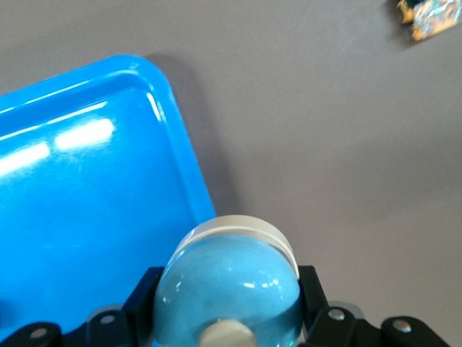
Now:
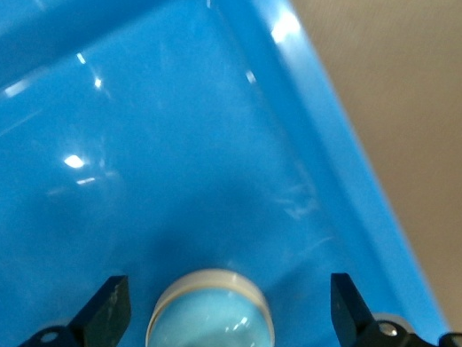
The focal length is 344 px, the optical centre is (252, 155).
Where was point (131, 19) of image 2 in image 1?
[102, 95]
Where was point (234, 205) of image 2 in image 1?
[147, 207]
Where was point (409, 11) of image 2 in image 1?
[268, 113]
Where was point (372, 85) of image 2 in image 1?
[239, 153]
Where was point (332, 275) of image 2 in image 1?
on the gripper
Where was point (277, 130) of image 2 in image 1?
[177, 170]
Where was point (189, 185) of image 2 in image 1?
[123, 191]
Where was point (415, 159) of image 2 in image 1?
[260, 202]
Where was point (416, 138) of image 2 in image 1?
[262, 190]
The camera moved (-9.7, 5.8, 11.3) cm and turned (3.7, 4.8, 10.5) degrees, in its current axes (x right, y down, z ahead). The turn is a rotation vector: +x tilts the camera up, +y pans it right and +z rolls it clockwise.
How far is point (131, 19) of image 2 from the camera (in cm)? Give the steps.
Match in image 1: (102, 95)
Lens distortion: small
Without the rotation = (102, 95) rotated by (-3.7, -4.8, -10.5) degrees = (61, 147)
Disparity in y = 147 - 19 = 128 px
Pixels from centre = 147 - 155 = -8 px
Depth = (focal length * move down - pixels from centre * move ahead) / disparity = (344 * 5.8 - (-8) * 11.3) / 128 = (1995.2 - (-90.4)) / 128 = 2085.6 / 128 = 16.3 cm
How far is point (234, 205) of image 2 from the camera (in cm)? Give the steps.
Match in image 1: (147, 207)
Lens distortion: small
Without the rotation = (147, 207) rotated by (-3.7, -4.8, -10.5) degrees = (127, 254)
Disparity in x = 127 - 234 = -107 px
Pixels from centre = 127 - 252 = -125 px
Depth = (focal length * move right - pixels from centre * move ahead) / disparity = (344 * (-9.7) - (-125) * 11.3) / (-107) = (-3336.8 - (-1412.5)) / (-107) = -1924.3 / (-107) = 18.0 cm
